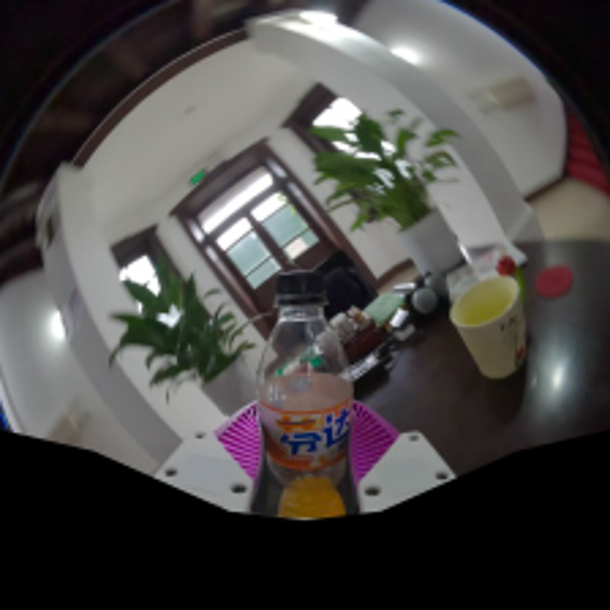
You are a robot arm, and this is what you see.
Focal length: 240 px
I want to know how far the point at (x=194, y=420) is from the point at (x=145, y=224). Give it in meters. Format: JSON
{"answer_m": 3.49}
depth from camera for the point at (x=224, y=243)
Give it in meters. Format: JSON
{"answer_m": 3.81}
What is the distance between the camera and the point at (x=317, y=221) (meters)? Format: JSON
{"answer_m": 3.70}
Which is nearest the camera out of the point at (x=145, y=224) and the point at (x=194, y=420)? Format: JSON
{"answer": "point at (x=194, y=420)"}
